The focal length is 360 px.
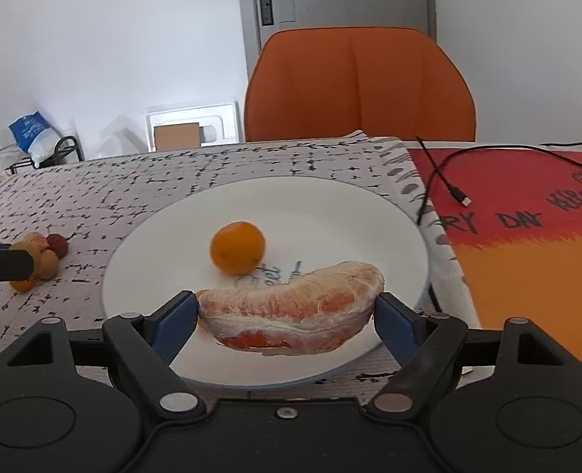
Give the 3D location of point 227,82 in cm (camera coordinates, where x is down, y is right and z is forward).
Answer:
(-71.5, -29.7, 157.8)

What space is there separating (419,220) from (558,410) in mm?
251

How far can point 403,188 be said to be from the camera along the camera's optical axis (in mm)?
341

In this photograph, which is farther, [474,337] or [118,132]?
[118,132]

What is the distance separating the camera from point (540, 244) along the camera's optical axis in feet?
0.88

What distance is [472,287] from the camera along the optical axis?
0.778ft

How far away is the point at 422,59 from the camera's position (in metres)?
0.67

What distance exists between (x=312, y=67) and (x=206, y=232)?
0.53 meters

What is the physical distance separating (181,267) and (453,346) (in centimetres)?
21.7

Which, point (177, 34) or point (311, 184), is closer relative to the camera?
point (311, 184)

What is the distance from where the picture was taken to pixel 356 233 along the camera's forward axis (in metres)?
0.26

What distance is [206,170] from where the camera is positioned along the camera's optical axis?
42.2cm

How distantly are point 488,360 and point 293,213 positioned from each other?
22.3cm

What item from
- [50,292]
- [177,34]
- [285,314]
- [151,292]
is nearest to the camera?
[285,314]

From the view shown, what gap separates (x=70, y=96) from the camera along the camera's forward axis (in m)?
1.61

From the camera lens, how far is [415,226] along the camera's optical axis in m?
0.23

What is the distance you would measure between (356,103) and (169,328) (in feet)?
2.33

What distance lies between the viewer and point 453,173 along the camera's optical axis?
0.39m

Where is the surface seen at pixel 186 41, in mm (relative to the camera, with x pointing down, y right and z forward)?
(-895, -484, 1469)

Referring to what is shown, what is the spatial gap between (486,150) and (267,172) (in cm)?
30.4

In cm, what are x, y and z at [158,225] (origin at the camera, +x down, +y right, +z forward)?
(-0.7, -10.2, 27.0)

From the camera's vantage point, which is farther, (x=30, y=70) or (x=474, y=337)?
(x=30, y=70)

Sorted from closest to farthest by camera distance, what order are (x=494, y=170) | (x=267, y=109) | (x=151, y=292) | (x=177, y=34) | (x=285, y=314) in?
(x=285, y=314) < (x=151, y=292) < (x=494, y=170) < (x=267, y=109) < (x=177, y=34)
